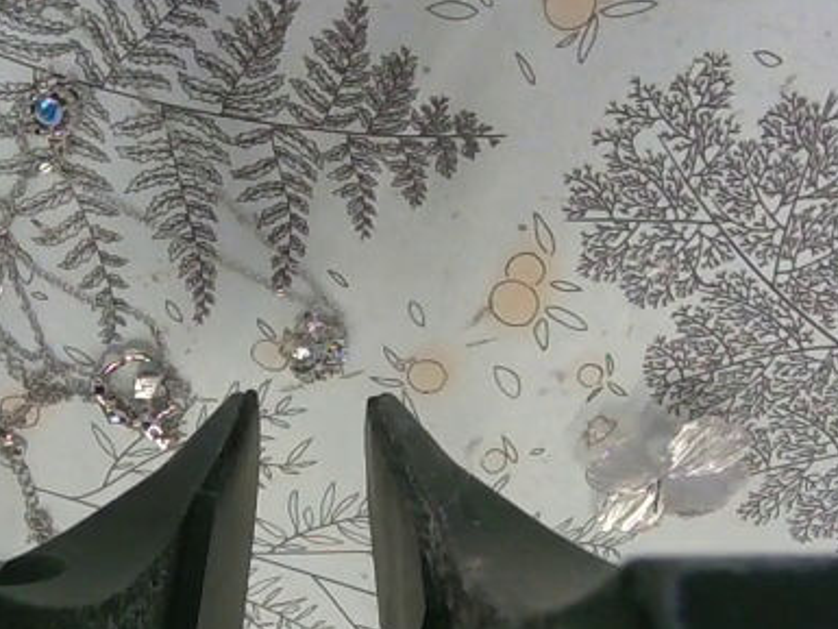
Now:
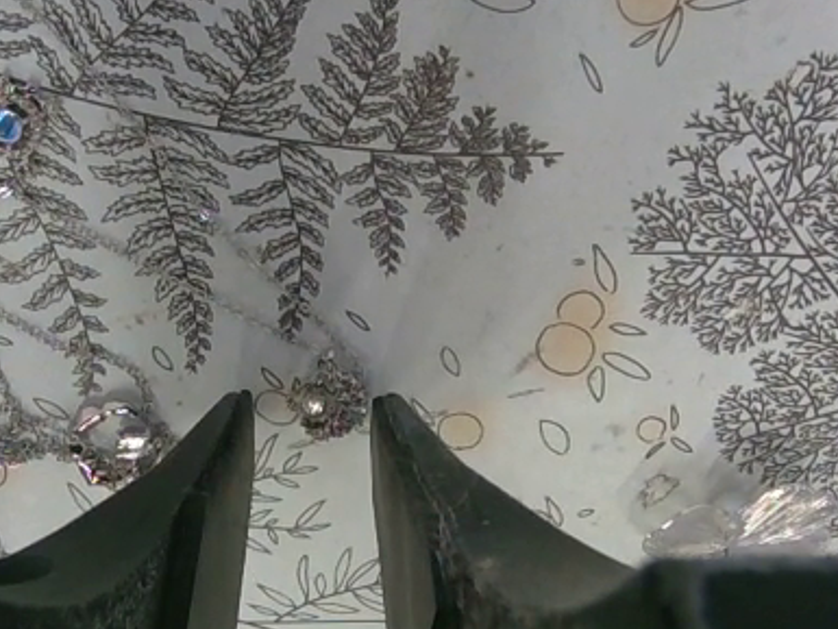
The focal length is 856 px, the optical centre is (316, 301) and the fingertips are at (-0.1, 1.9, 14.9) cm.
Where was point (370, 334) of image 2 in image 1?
[349, 290]
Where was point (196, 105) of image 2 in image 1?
[204, 96]
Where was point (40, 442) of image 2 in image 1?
[68, 386]
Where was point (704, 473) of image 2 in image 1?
[638, 415]
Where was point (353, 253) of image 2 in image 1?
[334, 220]
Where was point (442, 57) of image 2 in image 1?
[404, 56]
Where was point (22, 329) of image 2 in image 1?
[56, 285]
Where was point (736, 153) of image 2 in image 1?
[648, 135]
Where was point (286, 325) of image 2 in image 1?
[278, 282]
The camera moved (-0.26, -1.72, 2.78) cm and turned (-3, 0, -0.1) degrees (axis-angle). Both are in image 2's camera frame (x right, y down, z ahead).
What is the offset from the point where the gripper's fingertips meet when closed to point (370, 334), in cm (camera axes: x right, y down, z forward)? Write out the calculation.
Same point in image 1: (349, 290)
Lens distortion: small
Without the rotation = (349, 290) rotated by (3, 0, 0.1) degrees = (349, 245)
Disparity in y = 245 - 334 = -89 px
Pixels from centre = 245 - 301 = -56 px
Depth = (focal length * move down - pixels from centre * move ahead) / disparity = (856 * (-1.72) - (-56) * 2.78) / (-89) = (-1472.32 - (-155.68)) / (-89) = -1316.64 / (-89) = 14.8 cm
Right of the camera = (x - centre x) * depth / focal length = (370 - 316) * 14.8 / 856 = 0.9 cm
Down from the camera = (y - centre y) * depth / focal length = (334 - 301) * 14.8 / 856 = 0.6 cm
From the fingertips = (right, down, depth) - fingertips = (0.9, 0.6, 14.8) - (-0.1, 1.9, 14.9) = (1.0, -1.3, -0.1) cm
Is that point where the fingertips would close? maybe
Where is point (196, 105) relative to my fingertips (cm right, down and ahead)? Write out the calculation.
Same point in image 1: (204, 96)
Lens distortion: small
Without the rotation = (204, 96) rotated by (3, 0, 0.1) degrees = (203, 48)
Disparity in y = 48 - 105 = -57 px
Pixels from centre = 48 - 301 = -253 px
Depth = (focal length * move down - pixels from centre * move ahead) / disparity = (856 * (-1.72) - (-253) * 2.78) / (-57) = (-1472.32 - (-703.34)) / (-57) = -768.98 / (-57) = 13.5 cm
Right of the camera = (x - centre x) * depth / focal length = (196 - 316) * 13.5 / 856 = -1.9 cm
Down from the camera = (y - centre y) * depth / focal length = (105 - 301) * 13.5 / 856 = -3.1 cm
From the fingertips = (right, down, depth) - fingertips = (-1.9, -3.1, 13.5) - (-0.1, 1.9, 14.9) = (-1.8, -5.0, -1.4) cm
Is that point where the fingertips would close? no
